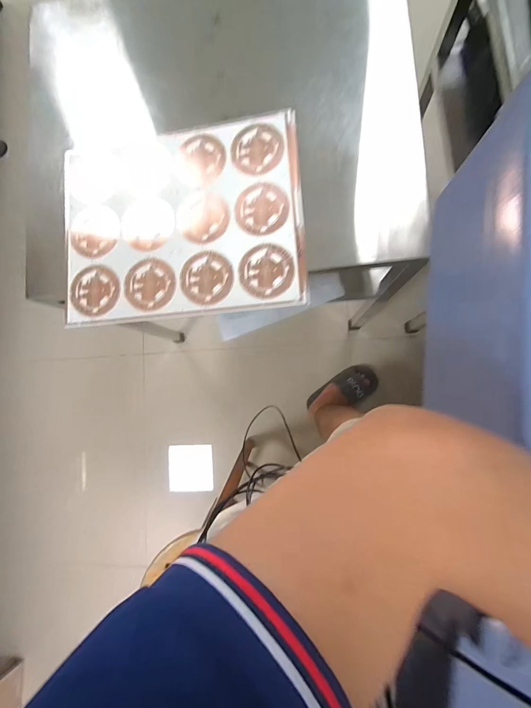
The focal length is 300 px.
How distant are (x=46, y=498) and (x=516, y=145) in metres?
2.328

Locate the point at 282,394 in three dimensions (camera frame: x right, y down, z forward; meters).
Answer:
(0.062, 0.148, 1.092)

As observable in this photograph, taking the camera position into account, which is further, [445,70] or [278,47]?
[445,70]

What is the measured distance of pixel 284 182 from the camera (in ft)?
1.611

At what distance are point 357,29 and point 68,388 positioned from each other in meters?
2.015

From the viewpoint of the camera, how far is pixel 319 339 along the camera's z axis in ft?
3.451

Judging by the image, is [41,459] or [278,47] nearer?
[278,47]

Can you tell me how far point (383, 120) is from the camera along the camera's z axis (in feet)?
1.595

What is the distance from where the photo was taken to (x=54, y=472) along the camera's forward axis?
1792 mm

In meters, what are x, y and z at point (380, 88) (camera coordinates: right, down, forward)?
(0.186, -0.429, 0.488)

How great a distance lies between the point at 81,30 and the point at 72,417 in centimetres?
184.1

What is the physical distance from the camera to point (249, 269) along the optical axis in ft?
1.606

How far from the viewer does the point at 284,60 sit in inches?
20.22

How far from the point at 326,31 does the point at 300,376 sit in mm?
842

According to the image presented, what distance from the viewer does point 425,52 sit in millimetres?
689

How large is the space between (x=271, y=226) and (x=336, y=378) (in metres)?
0.695

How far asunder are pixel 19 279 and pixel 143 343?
78.4 centimetres

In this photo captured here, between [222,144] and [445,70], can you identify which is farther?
[445,70]

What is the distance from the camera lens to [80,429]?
188.0 centimetres

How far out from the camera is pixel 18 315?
143.9 centimetres

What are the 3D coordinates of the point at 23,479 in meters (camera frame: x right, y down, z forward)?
(-1.353, 0.701, 1.689)

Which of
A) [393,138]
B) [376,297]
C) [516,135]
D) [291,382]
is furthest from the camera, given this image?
[291,382]

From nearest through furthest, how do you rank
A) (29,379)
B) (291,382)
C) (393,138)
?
(393,138) → (291,382) → (29,379)
